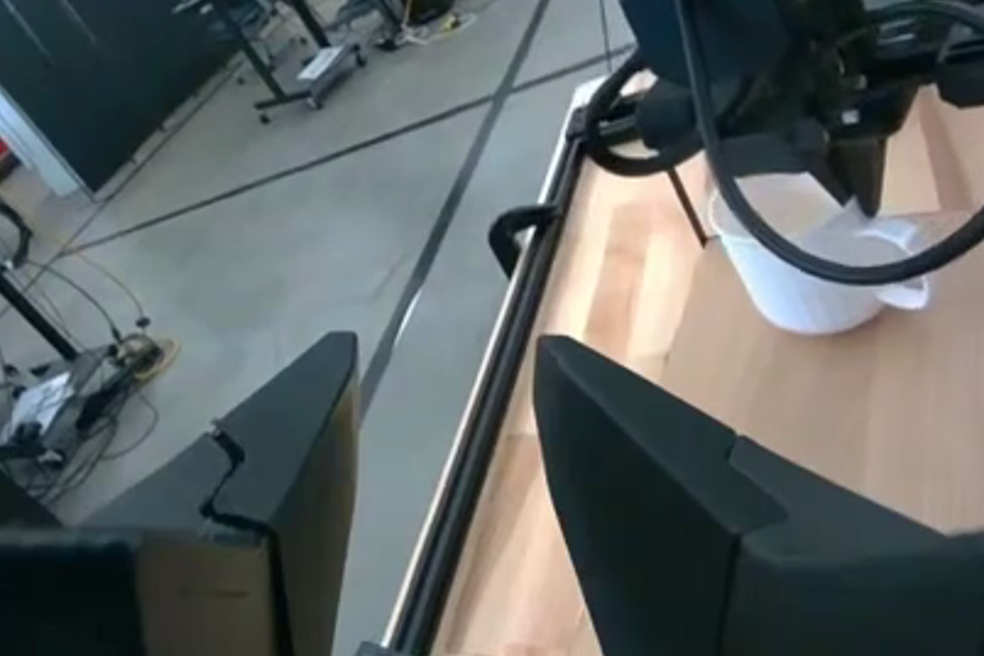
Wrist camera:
(1) Should someone behind the camera, looking the same way, grab the handle at <877, 231> with their right or left hand if they want to reach across their body?
(A) left
(B) right
Solution: (A) left
(2) Coming at the handle at <877, 231> from the side opposite the gripper: is that from the right or left in the image?
(A) left
(B) right
Solution: (B) right
